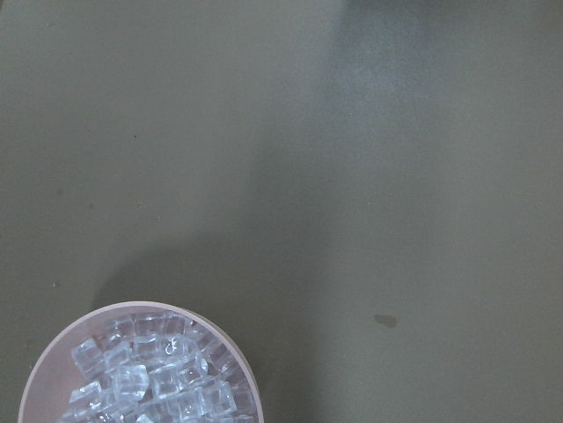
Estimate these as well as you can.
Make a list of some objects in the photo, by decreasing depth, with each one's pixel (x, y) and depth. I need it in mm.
1. clear plastic cube: [149, 322]; 369 mm
2. clear plastic cube: [120, 329]; 365 mm
3. clear plastic cube: [173, 322]; 362 mm
4. clear plastic cube: [143, 347]; 358 mm
5. clear plastic cube: [86, 356]; 357 mm
6. clear plastic cube: [120, 354]; 356 mm
7. clear plastic cube: [216, 352]; 355 mm
8. clear plastic cube: [171, 346]; 355 mm
9. clear plastic cube: [190, 370]; 353 mm
10. clear plastic cube: [86, 399]; 352 mm
11. clear plastic cube: [163, 380]; 349 mm
12. clear plastic cube: [128, 382]; 348 mm
13. clear plastic cube: [243, 398]; 347 mm
14. clear plastic cube: [236, 377]; 347 mm
15. pink bowl: [49, 385]; 347 mm
16. clear plastic cube: [182, 406]; 347 mm
17. clear plastic cube: [217, 399]; 346 mm

